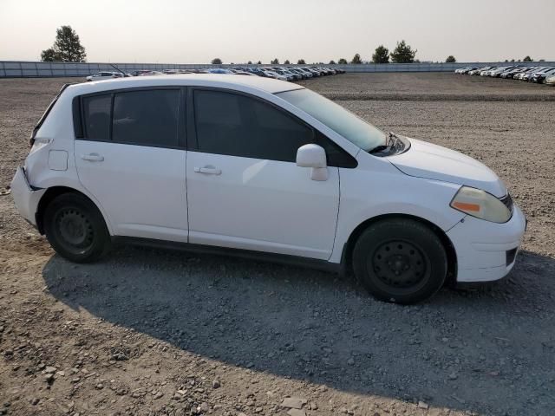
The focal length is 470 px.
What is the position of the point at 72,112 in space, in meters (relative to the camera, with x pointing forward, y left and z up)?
(4.48, 1.95, 0.91)

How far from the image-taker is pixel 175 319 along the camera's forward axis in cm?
374

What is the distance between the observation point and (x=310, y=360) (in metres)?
3.21

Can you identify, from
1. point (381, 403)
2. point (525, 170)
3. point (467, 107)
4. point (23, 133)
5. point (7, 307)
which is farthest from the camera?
point (467, 107)

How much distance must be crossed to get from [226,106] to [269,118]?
42cm

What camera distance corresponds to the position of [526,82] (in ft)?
139

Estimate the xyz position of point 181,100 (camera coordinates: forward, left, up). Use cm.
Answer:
(418, 85, 95)

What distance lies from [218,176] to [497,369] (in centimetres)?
251

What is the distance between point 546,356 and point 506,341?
26 cm

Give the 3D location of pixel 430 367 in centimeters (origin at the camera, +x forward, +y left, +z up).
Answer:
(313, -102, -106)

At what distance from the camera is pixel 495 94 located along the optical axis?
25.9 metres

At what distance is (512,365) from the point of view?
312 cm

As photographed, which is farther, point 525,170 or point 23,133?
point 23,133

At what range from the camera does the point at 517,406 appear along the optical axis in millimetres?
2756

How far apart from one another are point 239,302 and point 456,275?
1.76 m

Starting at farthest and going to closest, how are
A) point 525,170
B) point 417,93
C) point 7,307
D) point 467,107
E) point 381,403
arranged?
point 417,93 → point 467,107 → point 525,170 → point 7,307 → point 381,403

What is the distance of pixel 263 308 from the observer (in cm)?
388

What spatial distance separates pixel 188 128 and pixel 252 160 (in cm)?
68

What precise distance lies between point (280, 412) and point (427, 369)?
3.41 ft

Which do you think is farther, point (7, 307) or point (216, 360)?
point (7, 307)

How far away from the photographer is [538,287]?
413 cm

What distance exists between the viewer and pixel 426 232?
11.9 ft

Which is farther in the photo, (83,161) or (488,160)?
(488,160)
